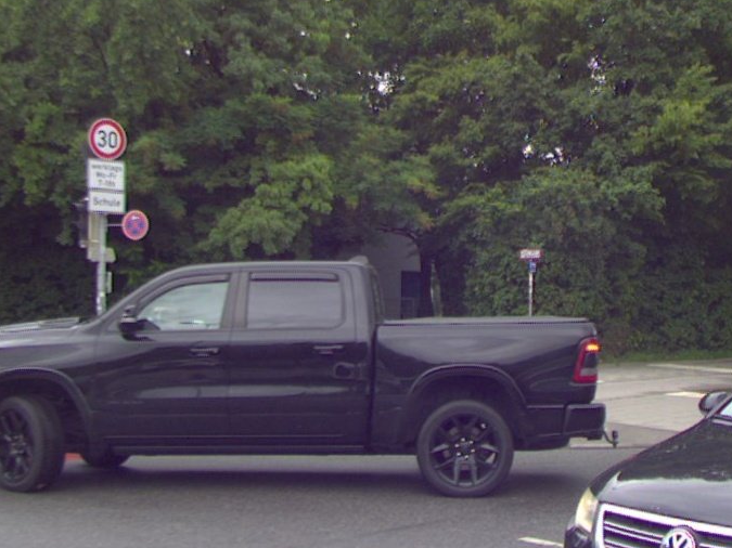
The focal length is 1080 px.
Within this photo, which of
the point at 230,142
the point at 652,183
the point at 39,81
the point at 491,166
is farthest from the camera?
the point at 491,166

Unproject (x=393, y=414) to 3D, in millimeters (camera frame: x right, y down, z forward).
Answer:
(234, 1129, 8926)

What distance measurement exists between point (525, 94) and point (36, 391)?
58.4 ft

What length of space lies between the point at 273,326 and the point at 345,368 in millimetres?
715

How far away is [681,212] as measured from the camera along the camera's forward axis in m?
26.4

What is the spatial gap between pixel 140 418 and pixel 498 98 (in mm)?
18898

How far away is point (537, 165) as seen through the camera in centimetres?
2530

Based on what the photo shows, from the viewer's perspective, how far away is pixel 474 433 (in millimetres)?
8830

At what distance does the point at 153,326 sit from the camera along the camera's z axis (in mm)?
9087

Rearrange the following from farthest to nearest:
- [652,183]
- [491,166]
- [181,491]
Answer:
[491,166] > [652,183] > [181,491]

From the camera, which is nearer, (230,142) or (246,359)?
(246,359)

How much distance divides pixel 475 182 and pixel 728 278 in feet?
23.4

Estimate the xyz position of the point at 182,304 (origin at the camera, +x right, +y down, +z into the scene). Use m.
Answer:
(-1.60, 0.26, 9.51)

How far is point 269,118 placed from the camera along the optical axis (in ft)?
77.1

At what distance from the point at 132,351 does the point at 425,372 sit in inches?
97.0

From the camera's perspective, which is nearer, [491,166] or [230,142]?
[230,142]

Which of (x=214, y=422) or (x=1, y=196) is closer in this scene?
(x=214, y=422)

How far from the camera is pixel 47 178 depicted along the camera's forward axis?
24.0 metres

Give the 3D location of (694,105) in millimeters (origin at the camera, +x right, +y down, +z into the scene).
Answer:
(7109, -3503, 23176)

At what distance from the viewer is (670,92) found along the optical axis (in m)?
25.0

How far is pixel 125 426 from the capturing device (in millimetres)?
9100

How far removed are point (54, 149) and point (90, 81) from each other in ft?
5.50

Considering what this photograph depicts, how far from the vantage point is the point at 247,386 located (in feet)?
29.4
